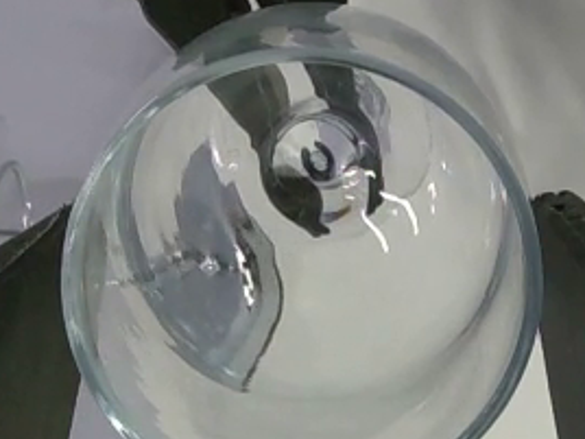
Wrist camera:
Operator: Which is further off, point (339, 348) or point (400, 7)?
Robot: Point (400, 7).
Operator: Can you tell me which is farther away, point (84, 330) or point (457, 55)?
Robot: Point (457, 55).
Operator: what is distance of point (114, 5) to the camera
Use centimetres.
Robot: 72.0cm.
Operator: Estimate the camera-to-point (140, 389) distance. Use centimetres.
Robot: 13.7cm.
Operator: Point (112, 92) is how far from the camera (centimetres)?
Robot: 81.1cm.
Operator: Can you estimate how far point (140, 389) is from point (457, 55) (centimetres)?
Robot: 28.2cm.
